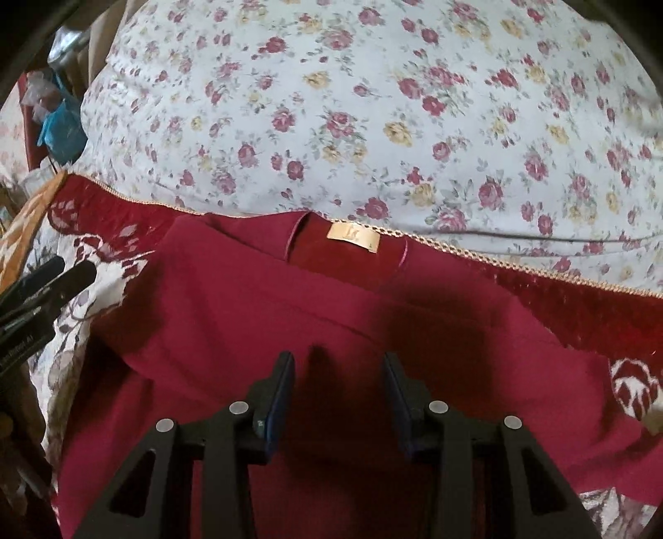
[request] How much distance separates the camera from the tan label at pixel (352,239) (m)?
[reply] 0.225 meters
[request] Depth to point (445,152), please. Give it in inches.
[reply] 7.5 inches
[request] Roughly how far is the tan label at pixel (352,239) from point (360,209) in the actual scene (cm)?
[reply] 4.4 centimeters
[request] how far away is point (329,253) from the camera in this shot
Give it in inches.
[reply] 8.9 inches
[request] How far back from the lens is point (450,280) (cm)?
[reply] 19.8 centimeters
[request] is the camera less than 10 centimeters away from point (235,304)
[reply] no
